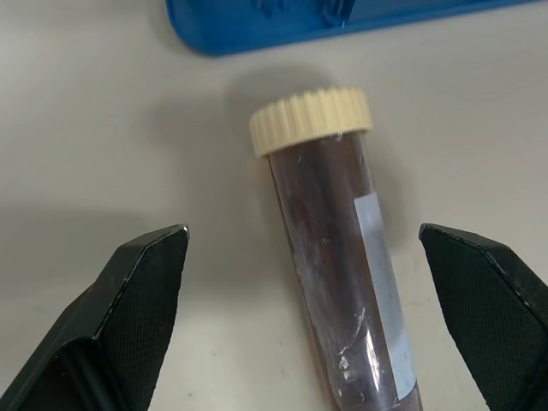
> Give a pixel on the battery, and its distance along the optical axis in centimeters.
I can't tell, because I don't see any battery.
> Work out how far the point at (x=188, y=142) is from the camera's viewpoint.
Approximately 11.7cm
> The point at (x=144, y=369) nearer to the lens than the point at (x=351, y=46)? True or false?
True
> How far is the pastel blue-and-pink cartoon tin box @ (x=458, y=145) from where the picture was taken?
I'd need a view that shows the pastel blue-and-pink cartoon tin box, and this one doesn't.
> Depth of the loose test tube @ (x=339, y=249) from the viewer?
Approximately 9.5cm
